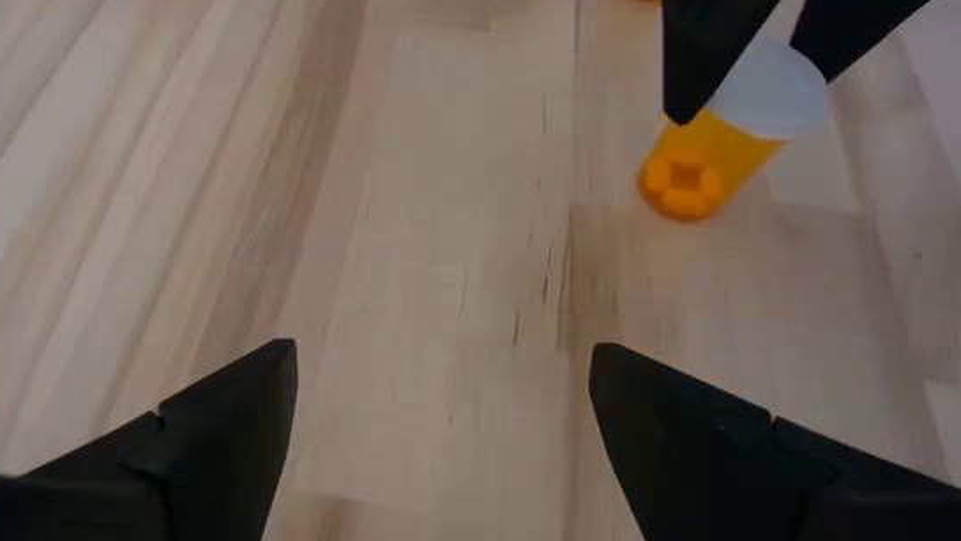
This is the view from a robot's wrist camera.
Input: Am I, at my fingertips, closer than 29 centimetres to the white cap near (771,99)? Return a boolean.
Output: true
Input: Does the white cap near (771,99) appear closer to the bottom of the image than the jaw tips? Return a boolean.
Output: false
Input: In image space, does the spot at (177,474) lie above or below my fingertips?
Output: below
